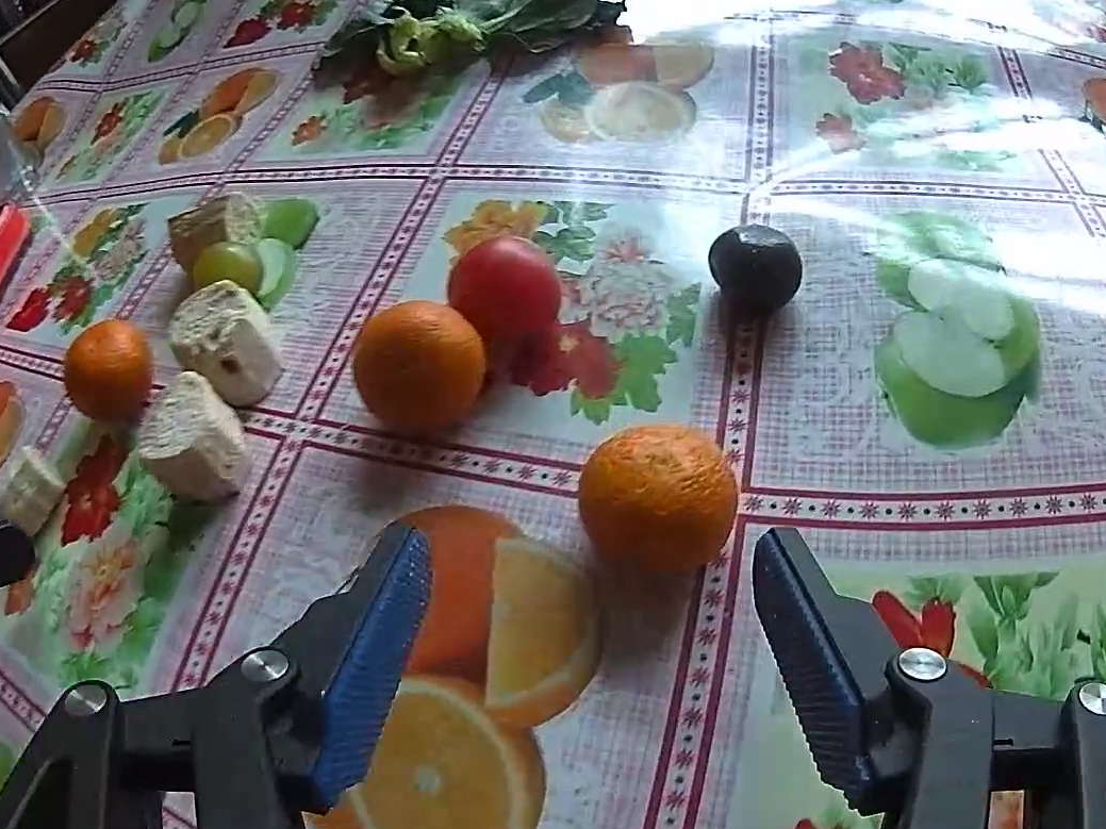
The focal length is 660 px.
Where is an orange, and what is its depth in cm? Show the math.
Location: (657, 491)
Edge pixels: (578, 497), (737, 497)
Size in pixels = 737 - 578 = 159 px
Real size ≈ 3.4 cm
Distance = focal length · real size / size in pixels = 660 · 3.4 / 159 = 14.1 cm
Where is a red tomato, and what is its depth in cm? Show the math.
Location: (504, 284)
Edge pixels: (493, 237), (513, 339)
Size in pixels = √((513 - 493)² + (339 - 237)²) = 104 px
Real size ≈ 3.0 cm
Distance = focal length · real size / size in pixels = 660 · 3.0 / 104 = 19.0 cm
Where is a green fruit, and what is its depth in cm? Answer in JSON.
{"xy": [219, 261], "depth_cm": 20.8}
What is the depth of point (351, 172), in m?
0.26
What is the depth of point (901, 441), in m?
0.15
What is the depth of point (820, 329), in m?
0.18
